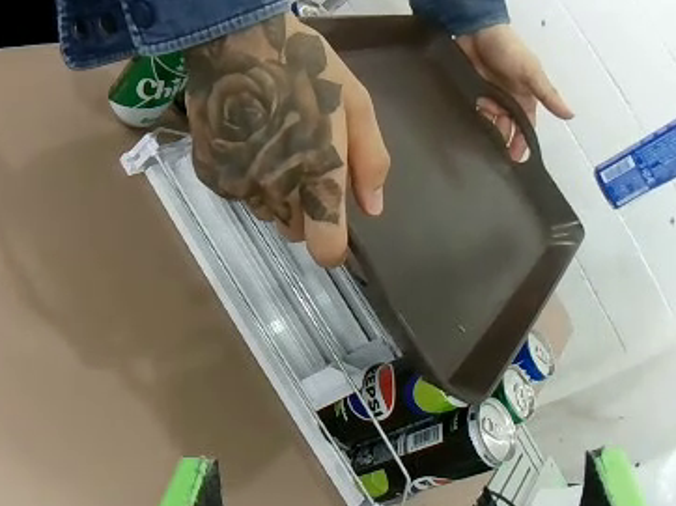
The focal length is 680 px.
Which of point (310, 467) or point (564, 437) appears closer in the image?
point (310, 467)

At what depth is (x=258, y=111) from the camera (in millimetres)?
358

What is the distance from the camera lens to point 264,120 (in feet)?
1.178

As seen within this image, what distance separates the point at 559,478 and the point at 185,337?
2.801 ft

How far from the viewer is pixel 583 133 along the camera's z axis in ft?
5.703

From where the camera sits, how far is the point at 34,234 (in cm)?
45.4

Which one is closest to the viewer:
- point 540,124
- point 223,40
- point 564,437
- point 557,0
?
point 223,40

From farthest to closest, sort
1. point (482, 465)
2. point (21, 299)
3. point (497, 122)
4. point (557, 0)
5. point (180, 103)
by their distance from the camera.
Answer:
point (557, 0)
point (497, 122)
point (180, 103)
point (482, 465)
point (21, 299)

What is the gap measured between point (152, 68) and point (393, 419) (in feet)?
1.109

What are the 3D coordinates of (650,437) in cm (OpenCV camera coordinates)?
(97.5, 56.7, 190.0)

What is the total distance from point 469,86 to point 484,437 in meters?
0.378

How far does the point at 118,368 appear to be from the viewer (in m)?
0.458

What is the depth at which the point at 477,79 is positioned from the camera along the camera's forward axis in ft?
2.270

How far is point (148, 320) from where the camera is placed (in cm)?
49.5

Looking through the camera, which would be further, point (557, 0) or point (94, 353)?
point (557, 0)

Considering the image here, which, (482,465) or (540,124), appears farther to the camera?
(540,124)

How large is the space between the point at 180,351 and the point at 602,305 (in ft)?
5.365

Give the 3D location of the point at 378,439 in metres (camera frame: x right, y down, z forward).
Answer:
(0.032, 0.147, 0.521)

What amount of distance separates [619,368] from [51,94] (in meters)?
1.821

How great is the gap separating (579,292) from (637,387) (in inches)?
13.79

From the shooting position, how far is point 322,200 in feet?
1.212

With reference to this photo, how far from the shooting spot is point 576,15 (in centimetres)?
164.0

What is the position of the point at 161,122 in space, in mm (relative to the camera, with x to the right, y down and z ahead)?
(-160, -119, 596)
